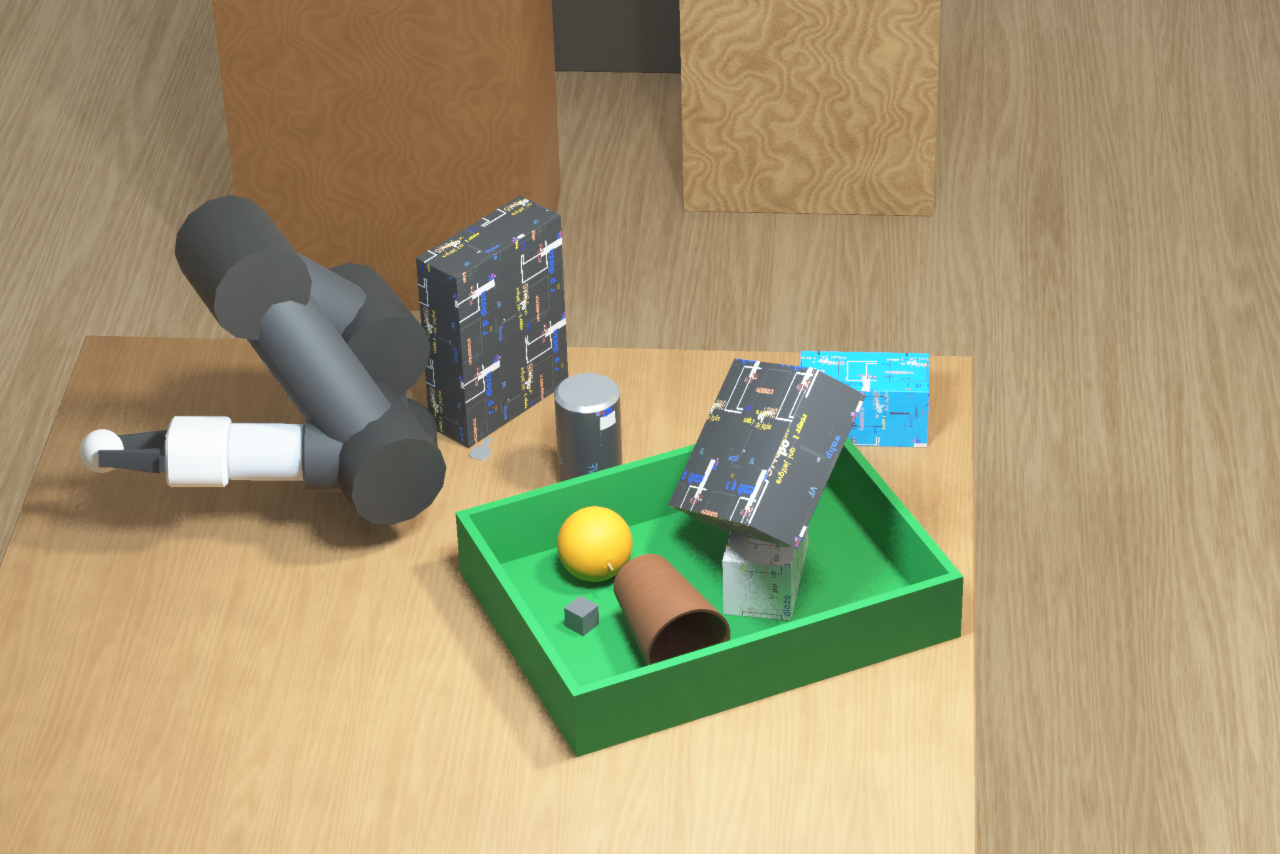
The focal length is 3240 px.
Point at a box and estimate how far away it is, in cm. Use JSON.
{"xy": [886, 392], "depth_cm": 331.4}
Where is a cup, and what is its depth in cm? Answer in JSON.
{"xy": [666, 610], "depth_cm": 302.1}
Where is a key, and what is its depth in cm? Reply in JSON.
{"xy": [481, 451], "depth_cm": 336.2}
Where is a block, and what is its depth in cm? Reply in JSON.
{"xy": [581, 616], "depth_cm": 310.7}
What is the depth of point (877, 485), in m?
3.18
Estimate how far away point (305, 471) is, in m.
3.18
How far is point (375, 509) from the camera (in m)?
3.18
